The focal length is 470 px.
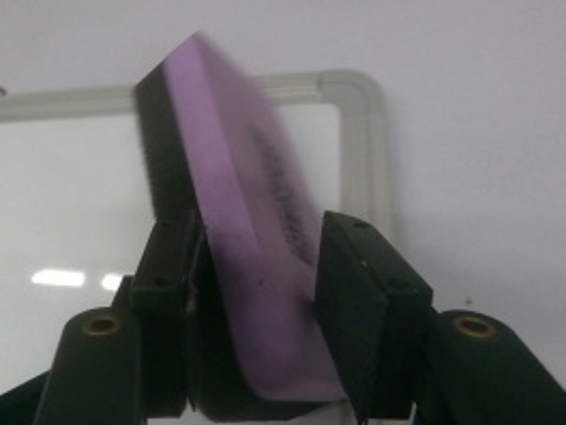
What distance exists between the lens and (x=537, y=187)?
177 millimetres

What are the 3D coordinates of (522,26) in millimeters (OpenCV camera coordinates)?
(100, -79, 218)

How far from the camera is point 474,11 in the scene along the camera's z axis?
22.6 centimetres

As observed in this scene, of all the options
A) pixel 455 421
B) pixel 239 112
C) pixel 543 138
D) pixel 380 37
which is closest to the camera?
pixel 455 421

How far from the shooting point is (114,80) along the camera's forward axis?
0.228 meters

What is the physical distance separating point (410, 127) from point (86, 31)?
0.185 metres

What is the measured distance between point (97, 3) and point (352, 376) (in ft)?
0.880

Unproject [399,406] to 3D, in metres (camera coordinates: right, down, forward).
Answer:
(0.019, 0.032, 0.079)

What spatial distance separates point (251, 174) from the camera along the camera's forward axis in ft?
0.430

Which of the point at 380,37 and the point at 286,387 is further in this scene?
the point at 380,37

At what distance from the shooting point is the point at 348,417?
136 mm

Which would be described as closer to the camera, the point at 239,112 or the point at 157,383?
the point at 157,383

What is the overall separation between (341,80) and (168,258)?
14.2cm

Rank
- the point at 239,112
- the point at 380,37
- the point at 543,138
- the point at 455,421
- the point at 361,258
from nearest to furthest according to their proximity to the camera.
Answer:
the point at 455,421 → the point at 361,258 → the point at 239,112 → the point at 543,138 → the point at 380,37

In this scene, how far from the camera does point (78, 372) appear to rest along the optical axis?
0.185 feet

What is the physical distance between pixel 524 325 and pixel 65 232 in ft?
0.538

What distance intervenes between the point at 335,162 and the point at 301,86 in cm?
4.2

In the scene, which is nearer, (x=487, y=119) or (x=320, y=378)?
(x=320, y=378)

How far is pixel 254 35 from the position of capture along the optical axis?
0.235 m

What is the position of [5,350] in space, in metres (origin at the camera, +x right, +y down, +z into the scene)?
(-0.099, 0.050, 0.153)

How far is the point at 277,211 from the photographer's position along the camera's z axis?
0.438 ft

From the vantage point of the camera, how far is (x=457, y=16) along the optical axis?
22.6 cm
